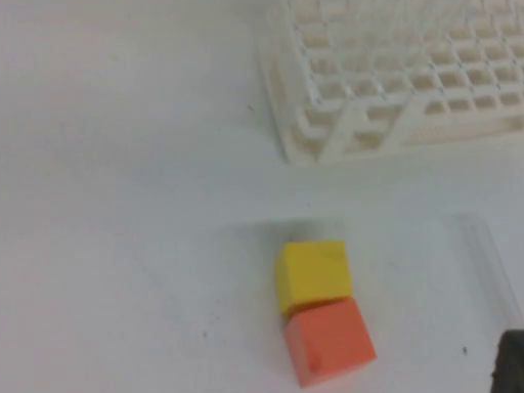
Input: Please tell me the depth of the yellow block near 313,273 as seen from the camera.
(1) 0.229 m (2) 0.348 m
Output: 2
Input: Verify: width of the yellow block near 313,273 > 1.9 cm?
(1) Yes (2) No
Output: 1
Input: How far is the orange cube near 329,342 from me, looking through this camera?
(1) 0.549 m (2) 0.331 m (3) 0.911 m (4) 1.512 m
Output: 2
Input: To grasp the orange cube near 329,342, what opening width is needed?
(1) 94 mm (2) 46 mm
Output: 2
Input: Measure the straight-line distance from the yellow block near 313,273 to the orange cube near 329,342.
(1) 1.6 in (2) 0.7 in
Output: 1
